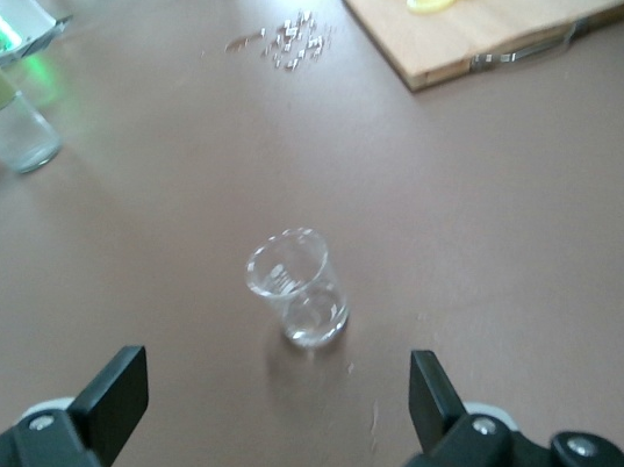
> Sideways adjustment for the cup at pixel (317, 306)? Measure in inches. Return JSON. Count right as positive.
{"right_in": 0.6}
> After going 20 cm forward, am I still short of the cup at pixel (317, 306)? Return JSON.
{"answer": false}
